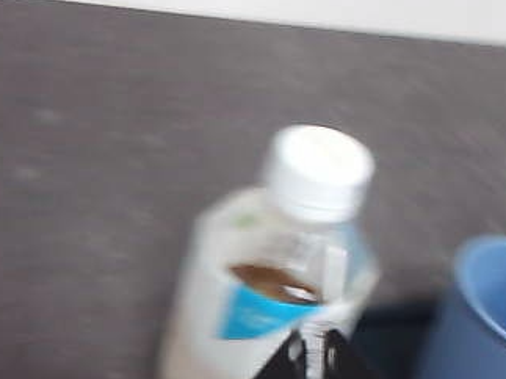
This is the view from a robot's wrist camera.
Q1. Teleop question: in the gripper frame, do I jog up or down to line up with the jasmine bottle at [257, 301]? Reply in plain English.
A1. It's down in the gripper's frame.

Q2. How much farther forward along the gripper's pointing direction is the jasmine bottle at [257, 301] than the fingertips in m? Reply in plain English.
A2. 0.090 meters or so.

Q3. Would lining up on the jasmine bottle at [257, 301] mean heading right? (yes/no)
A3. no

